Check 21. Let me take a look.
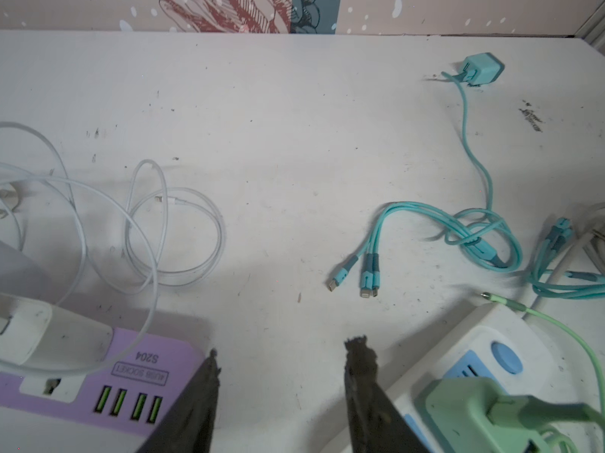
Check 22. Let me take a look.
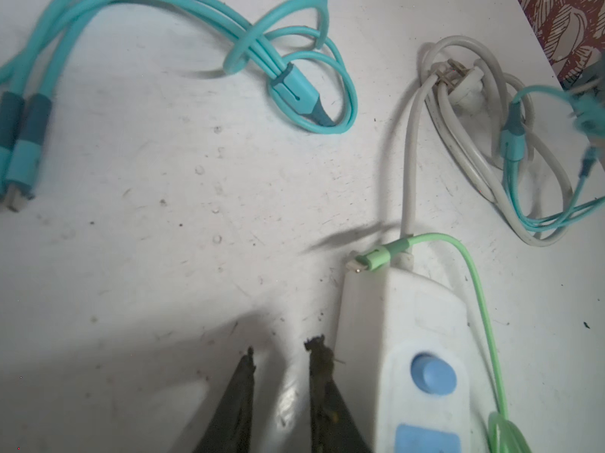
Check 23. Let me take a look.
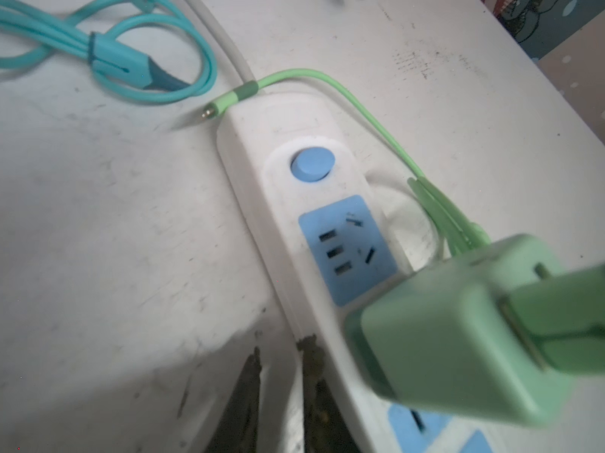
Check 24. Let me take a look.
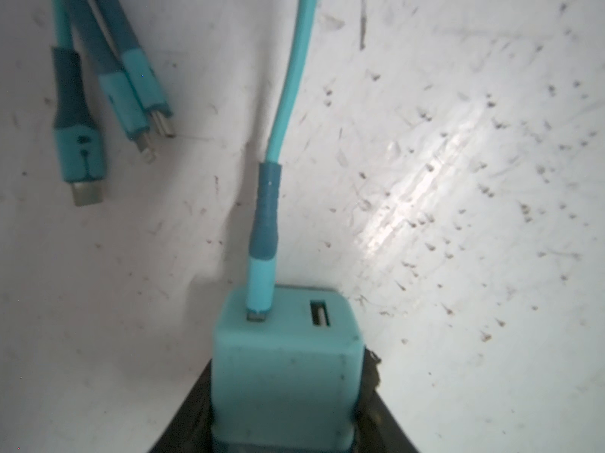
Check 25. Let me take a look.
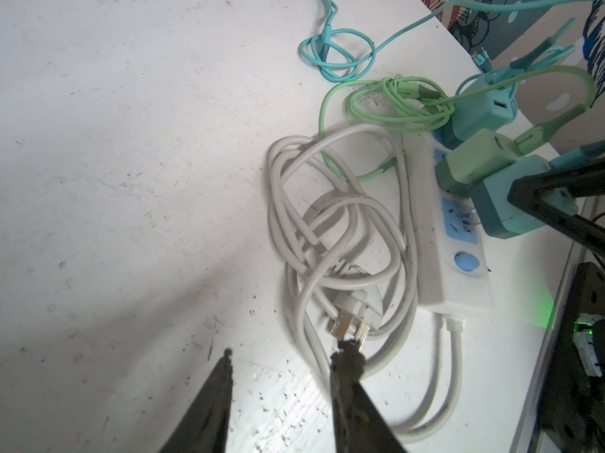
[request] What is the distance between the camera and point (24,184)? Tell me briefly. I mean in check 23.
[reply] Looks like 8.3 cm.
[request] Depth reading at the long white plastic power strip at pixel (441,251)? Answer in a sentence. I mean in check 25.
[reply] That's 21.2 cm.
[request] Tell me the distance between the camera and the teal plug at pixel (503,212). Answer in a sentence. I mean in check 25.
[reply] Its depth is about 19.5 cm.
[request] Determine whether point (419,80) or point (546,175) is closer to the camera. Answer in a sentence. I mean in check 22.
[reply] Point (419,80) is closer.
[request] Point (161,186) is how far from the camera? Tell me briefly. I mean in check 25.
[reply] 16.7 cm.
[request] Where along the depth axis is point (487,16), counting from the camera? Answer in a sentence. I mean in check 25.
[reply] The camera is 42.0 cm from point (487,16).
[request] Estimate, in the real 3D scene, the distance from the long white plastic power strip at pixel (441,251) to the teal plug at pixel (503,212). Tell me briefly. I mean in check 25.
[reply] Estimated: 4.7 cm.
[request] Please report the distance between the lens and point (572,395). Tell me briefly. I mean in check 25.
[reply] Looks like 23.8 cm.
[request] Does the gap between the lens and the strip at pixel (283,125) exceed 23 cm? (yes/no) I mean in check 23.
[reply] no
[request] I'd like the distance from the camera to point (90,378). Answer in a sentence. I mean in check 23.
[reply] Its depth is about 7.7 cm.
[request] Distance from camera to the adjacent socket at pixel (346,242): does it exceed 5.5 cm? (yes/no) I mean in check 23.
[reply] yes
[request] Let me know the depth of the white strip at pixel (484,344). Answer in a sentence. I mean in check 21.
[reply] Its depth is about 19.8 cm.
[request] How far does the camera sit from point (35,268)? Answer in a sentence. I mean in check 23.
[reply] I'd estimate 7.8 cm.
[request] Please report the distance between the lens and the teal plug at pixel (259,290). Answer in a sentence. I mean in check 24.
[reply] The teal plug at pixel (259,290) sits about 6.7 cm away.
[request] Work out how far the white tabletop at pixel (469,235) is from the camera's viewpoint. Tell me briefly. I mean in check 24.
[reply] Looks like 8.5 cm.
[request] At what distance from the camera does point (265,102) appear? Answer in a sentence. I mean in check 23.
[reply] Its depth is about 11.0 cm.
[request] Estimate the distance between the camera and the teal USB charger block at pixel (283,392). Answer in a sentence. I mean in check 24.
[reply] The camera is 6.8 cm from the teal USB charger block at pixel (283,392).
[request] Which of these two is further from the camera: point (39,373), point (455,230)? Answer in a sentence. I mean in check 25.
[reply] That's point (455,230).
